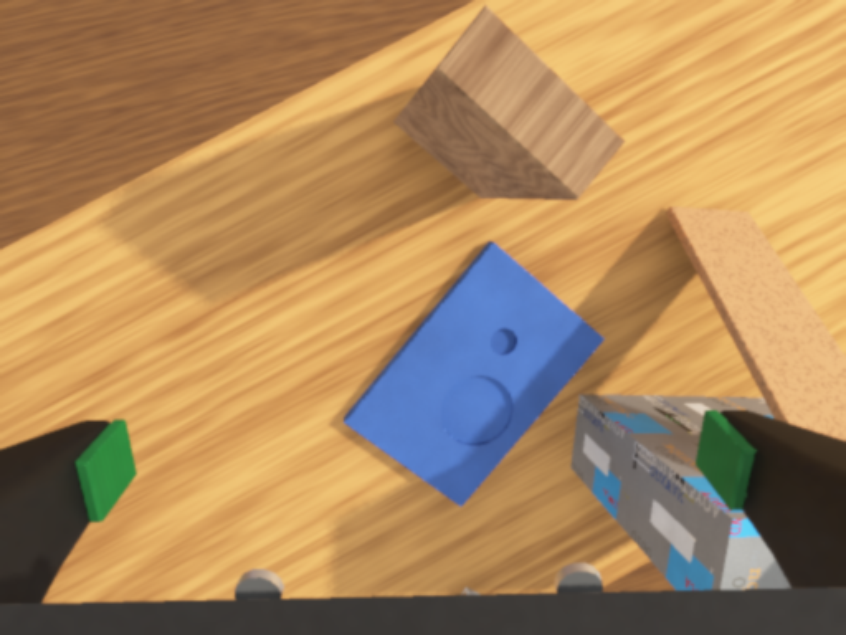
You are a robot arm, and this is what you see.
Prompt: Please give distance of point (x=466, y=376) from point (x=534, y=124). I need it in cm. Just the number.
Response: 16

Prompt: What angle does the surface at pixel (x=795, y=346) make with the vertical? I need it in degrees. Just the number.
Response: 37

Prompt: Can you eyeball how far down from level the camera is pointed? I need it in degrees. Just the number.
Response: 76

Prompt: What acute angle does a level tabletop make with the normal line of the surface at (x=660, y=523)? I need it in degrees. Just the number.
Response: 0

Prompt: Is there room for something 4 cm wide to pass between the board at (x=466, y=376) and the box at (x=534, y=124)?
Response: no

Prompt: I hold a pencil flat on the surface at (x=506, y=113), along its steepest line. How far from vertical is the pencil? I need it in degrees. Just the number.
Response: 90

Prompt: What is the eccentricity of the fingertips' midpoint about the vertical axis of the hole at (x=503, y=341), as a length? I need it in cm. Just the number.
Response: 7

